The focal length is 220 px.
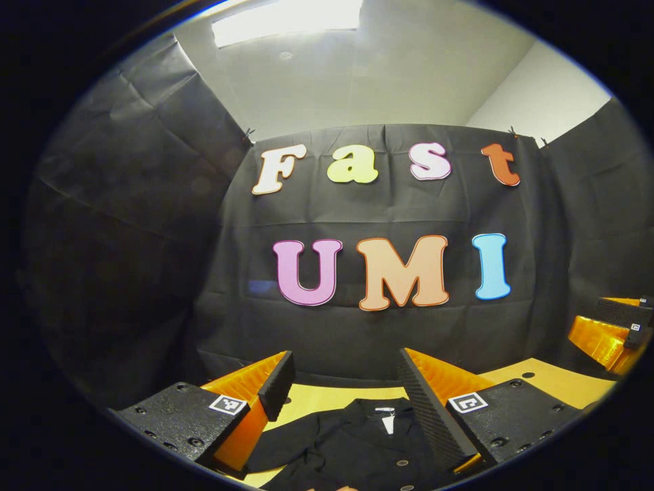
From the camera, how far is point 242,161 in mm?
1082

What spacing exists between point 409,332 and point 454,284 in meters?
0.258

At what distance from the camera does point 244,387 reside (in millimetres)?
88

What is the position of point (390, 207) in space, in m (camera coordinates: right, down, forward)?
(0.239, -0.165, 0.790)

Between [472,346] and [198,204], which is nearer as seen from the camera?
[472,346]

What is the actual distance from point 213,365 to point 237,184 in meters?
1.049

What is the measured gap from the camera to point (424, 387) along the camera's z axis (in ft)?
0.259

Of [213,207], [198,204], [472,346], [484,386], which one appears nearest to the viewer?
[484,386]

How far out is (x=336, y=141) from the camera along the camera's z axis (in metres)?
0.966

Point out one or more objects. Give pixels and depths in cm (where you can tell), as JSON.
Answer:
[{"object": "yellow table", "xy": [319, 397], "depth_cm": 52.5}, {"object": "black garment", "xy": [353, 447]}]

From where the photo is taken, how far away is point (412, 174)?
792 millimetres

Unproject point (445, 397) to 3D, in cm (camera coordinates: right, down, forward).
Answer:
(5.4, 8.3, 6.6)

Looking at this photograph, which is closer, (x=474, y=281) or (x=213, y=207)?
(x=474, y=281)

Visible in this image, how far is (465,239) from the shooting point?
677mm

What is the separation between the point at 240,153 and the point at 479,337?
4.968 ft

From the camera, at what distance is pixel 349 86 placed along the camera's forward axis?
1416 mm

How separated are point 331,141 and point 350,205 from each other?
44.1 centimetres

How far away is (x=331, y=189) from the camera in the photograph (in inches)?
35.22
